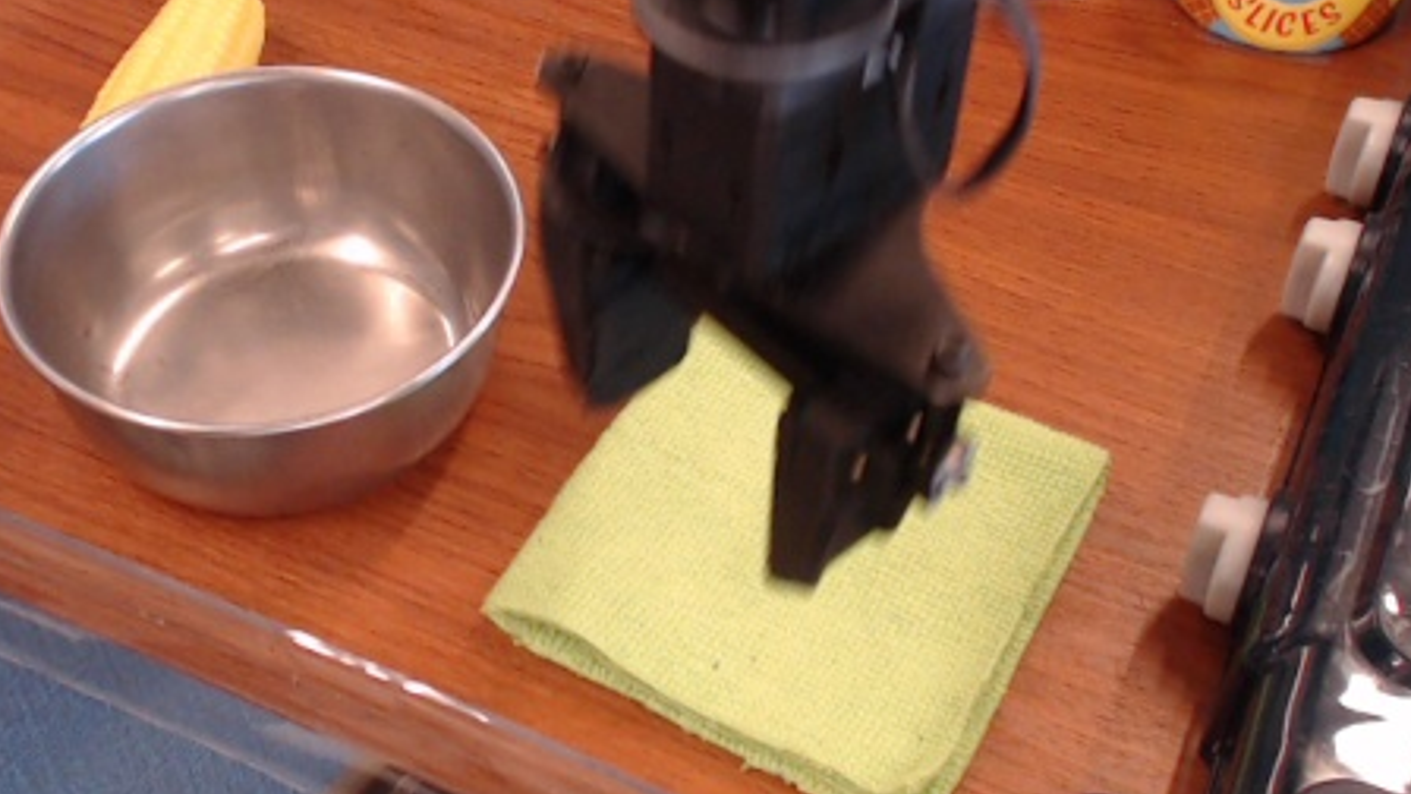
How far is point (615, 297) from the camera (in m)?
0.350
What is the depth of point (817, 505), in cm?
30.7
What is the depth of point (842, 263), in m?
0.299
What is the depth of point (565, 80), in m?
0.331
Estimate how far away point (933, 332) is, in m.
0.289
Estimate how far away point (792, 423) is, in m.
0.301
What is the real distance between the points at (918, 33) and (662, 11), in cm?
4.2
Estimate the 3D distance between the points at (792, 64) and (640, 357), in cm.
11.2
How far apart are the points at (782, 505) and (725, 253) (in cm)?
4.6
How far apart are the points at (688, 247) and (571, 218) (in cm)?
3.4
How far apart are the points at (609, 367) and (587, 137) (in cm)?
4.8
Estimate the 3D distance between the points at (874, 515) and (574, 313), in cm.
6.5
